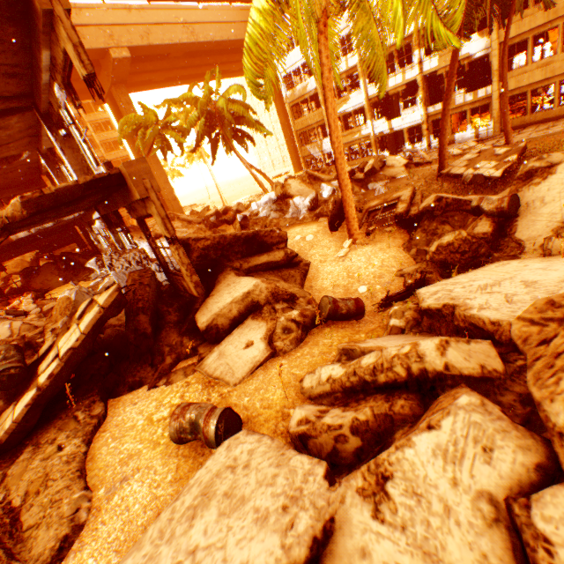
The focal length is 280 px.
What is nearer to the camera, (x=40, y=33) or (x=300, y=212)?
(x=40, y=33)

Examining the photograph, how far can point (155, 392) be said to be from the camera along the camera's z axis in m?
5.59

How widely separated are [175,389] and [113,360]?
2396 millimetres

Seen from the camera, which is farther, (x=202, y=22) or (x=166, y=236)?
(x=202, y=22)

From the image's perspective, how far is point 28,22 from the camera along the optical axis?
16.3ft

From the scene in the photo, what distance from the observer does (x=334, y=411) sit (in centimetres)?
331

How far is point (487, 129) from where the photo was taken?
70.7 ft

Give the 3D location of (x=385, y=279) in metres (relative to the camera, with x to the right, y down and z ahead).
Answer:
(2.80, -0.06, 7.62)

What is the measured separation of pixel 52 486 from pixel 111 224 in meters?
7.74

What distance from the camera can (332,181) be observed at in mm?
17188

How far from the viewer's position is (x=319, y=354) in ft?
16.9

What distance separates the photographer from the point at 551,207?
5984 mm

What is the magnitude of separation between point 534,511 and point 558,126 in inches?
958

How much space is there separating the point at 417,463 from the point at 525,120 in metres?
27.2

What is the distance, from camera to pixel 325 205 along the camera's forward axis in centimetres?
1500

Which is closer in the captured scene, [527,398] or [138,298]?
[527,398]

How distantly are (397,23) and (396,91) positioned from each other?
24.8 metres

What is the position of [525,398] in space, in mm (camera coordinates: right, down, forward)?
(2216, 1062, 2564)

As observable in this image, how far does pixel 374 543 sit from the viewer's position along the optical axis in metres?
1.89

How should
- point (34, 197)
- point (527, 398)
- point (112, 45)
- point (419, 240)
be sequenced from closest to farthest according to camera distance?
point (527, 398) → point (34, 197) → point (419, 240) → point (112, 45)

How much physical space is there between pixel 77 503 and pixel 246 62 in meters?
8.03

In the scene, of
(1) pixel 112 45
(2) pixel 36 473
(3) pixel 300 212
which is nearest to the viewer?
(2) pixel 36 473

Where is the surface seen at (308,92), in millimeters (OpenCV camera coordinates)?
(2907, -20445, 30500)
